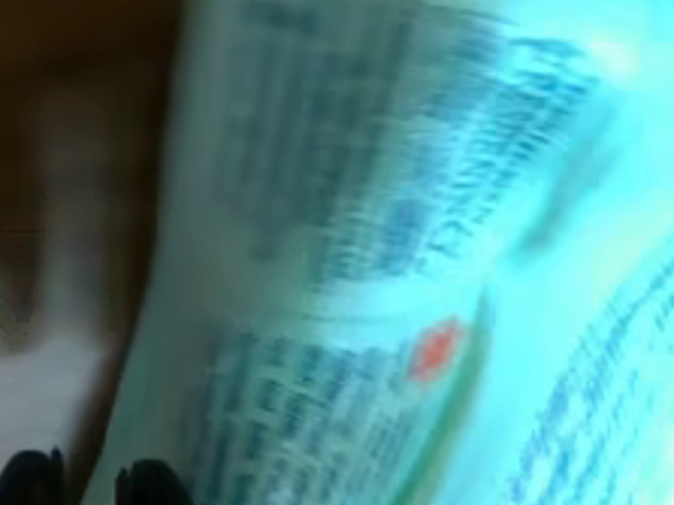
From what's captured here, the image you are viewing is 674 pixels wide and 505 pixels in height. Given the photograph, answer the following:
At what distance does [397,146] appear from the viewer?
0.103 metres

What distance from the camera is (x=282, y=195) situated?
103 mm

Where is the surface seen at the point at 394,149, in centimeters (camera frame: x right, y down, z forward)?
(0.5, -1.1, 10.3)

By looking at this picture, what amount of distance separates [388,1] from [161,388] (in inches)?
1.94

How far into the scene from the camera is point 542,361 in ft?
0.408

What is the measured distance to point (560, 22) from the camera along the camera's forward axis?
10.2 cm

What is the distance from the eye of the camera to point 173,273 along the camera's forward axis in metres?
0.106

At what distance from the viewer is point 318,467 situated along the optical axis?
0.119m

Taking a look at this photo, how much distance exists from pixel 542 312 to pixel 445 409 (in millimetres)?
16

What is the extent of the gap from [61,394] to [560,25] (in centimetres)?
6.6

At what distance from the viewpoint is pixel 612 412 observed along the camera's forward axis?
131mm

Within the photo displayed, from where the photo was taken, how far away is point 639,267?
0.122 meters

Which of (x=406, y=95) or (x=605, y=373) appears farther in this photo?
(x=605, y=373)

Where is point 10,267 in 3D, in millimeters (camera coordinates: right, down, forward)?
(-34, 2, 100)

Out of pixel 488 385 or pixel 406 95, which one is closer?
pixel 406 95

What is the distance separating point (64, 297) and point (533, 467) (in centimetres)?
6.2

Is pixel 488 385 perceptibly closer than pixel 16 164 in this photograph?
No

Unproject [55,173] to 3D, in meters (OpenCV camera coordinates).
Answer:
(-0.028, -0.008, 0.096)

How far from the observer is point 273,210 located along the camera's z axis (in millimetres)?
104
